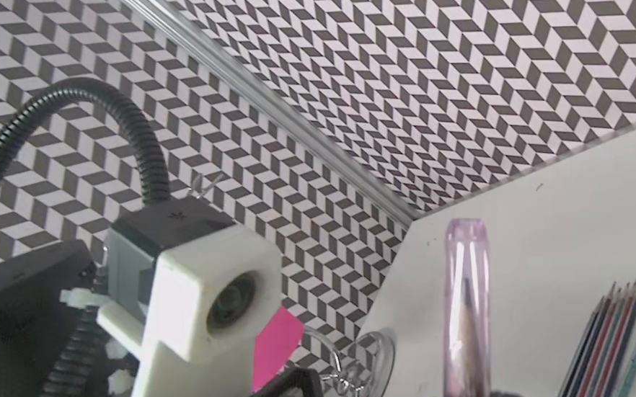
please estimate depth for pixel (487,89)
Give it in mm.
586
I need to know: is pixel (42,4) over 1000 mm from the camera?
no
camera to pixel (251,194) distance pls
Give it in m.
0.831
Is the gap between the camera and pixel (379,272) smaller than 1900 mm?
yes
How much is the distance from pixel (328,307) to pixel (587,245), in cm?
48.1
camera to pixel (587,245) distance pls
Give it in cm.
44.8
